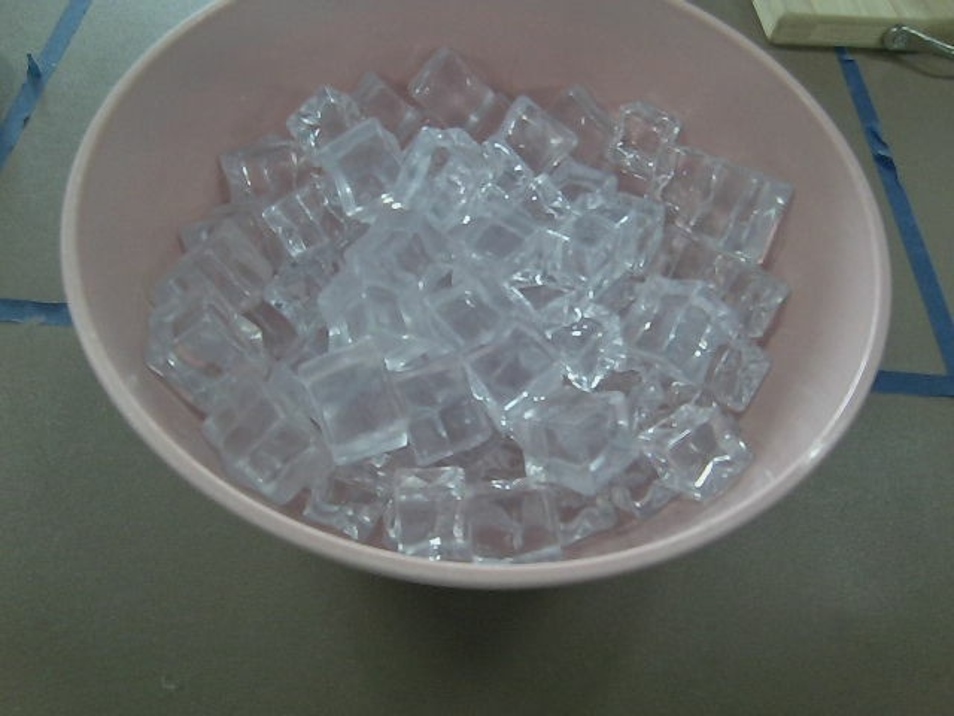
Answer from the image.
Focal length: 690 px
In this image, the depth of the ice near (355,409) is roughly 18.4 cm.
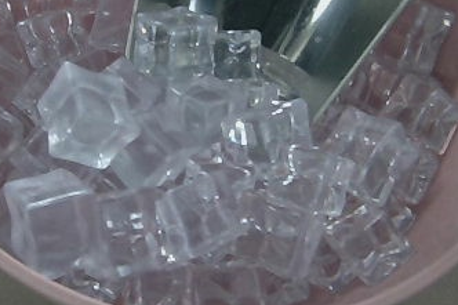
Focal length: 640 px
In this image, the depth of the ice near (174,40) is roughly 23.1 cm.
